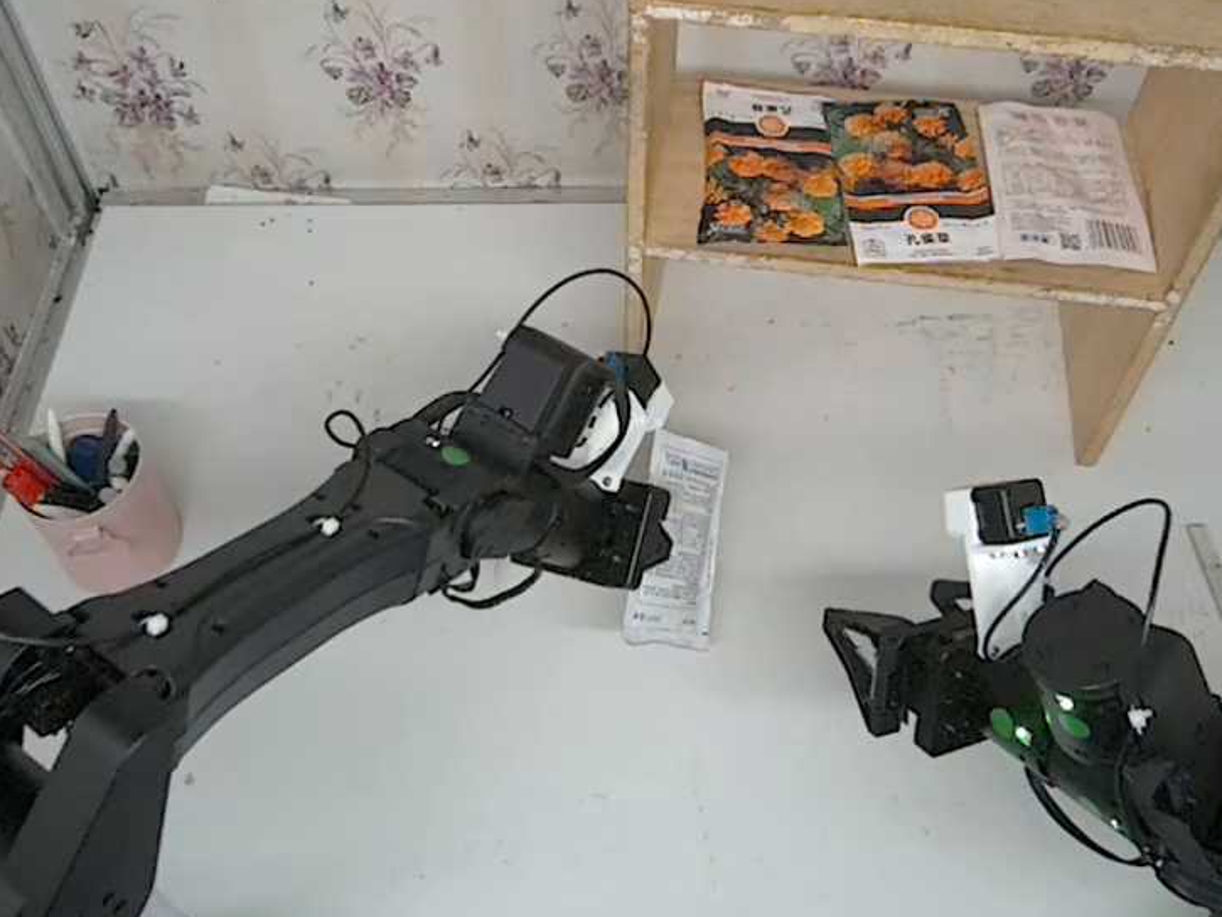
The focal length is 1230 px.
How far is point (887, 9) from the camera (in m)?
0.73
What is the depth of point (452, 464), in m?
0.63
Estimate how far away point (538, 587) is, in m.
0.95
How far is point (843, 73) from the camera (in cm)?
118.3
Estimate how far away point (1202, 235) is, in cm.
81.9
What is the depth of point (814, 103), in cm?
99.2
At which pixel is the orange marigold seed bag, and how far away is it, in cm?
(917, 187), 94.0 cm
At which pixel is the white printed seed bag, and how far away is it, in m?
(1062, 186), 0.932 m
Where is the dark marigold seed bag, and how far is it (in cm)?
(771, 171), 94.2 cm
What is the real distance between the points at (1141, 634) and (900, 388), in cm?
54.1
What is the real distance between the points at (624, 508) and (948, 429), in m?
0.41
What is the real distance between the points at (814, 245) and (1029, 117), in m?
0.23
